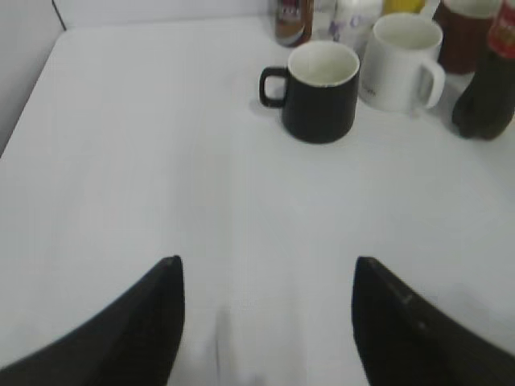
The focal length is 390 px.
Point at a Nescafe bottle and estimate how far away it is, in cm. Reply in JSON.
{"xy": [294, 18], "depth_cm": 57.1}
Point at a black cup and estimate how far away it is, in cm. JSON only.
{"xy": [319, 100], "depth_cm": 42.9}
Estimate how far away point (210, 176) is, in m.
0.448
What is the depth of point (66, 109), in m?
0.530
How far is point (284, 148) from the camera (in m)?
0.473
